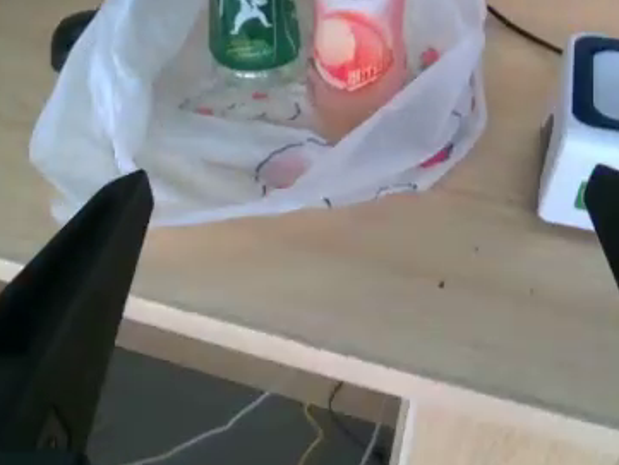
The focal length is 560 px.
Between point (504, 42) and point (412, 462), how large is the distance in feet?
1.17

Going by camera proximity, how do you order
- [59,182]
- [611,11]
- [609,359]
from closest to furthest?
[609,359]
[59,182]
[611,11]

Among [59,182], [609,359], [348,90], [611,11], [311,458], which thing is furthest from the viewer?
[311,458]

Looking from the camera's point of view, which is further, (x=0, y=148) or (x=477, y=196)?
(x=0, y=148)

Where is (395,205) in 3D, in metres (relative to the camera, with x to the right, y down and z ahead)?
(0.050, -0.017, 0.331)

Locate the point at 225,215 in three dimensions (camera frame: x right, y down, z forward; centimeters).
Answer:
(-4.1, -0.9, 28.0)

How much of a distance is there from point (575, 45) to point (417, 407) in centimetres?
23.2

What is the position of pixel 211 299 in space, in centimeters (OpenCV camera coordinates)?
(-4.9, 3.3, 28.6)

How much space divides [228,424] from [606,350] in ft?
3.63

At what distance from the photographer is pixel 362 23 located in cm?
32.4

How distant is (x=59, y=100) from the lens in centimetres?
34.0

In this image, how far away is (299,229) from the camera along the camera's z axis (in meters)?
0.32

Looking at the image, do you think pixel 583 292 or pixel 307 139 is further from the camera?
pixel 307 139

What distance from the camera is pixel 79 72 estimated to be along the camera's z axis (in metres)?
0.35

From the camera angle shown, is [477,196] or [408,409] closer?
[408,409]

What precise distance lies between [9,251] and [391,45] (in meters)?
0.25

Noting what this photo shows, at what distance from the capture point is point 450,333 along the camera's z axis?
0.876 feet

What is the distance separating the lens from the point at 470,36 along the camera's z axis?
0.38 meters

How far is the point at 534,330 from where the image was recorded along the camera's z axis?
0.27 meters

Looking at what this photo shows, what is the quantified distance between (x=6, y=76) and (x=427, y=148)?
0.35 metres

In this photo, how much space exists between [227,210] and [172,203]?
0.04 m

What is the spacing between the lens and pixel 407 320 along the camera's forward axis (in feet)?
0.90

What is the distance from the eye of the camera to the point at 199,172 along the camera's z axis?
335 millimetres
